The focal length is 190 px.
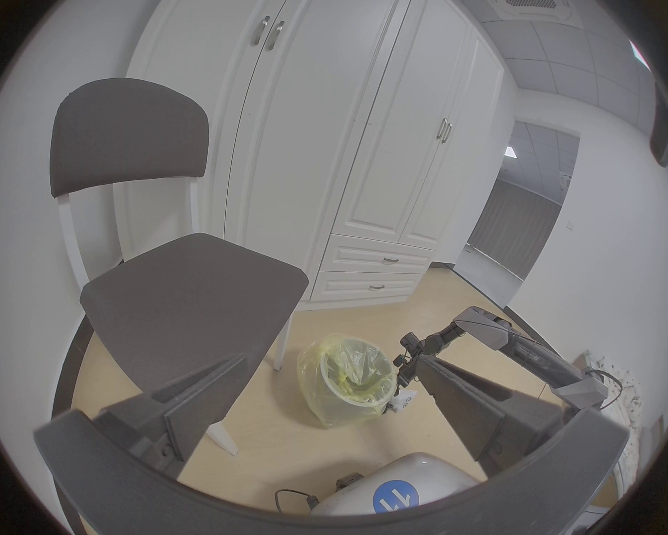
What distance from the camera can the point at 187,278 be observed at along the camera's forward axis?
30.0 centimetres

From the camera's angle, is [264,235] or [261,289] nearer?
[261,289]

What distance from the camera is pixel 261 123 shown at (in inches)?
17.36

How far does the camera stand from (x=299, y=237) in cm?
71.1

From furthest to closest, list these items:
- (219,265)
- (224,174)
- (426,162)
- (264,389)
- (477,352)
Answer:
(477,352) → (426,162) → (264,389) → (224,174) → (219,265)

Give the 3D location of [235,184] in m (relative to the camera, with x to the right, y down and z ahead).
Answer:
(-0.308, -0.257, 0.511)

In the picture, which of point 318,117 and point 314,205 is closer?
point 318,117

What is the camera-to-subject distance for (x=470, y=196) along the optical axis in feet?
6.055

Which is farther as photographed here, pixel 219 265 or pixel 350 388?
pixel 350 388

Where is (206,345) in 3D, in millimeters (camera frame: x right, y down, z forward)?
(-174, 107, 214)

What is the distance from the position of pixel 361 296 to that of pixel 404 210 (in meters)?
0.532

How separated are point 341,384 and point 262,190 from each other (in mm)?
647

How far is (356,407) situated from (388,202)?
0.766 meters

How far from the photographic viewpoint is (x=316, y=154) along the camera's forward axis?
0.559m

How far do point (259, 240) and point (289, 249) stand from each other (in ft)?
0.404

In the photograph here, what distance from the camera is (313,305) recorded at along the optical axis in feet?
3.165

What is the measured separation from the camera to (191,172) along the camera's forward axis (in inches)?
14.45

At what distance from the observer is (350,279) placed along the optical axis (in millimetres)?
958

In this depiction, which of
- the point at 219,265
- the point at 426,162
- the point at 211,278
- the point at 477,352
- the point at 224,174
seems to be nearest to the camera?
the point at 211,278

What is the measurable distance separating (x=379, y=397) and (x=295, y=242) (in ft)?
1.941

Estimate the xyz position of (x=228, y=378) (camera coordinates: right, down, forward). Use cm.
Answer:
(-5.0, 5.3, 7.3)

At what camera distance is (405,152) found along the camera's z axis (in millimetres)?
672

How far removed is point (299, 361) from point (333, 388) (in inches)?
5.84
